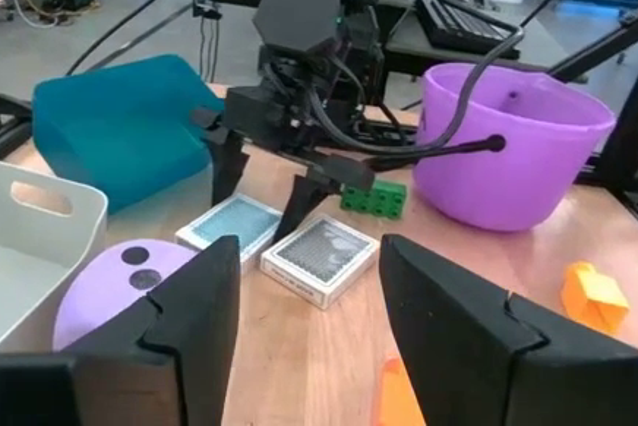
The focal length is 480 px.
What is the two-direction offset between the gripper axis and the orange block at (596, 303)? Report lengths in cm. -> 25 right, 17 down
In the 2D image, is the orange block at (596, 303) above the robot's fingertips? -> no
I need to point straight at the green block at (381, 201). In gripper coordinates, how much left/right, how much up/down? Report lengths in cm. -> 11 right, 14 down
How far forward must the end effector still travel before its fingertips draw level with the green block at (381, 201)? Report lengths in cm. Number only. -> 35
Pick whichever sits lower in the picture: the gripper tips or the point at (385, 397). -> the point at (385, 397)
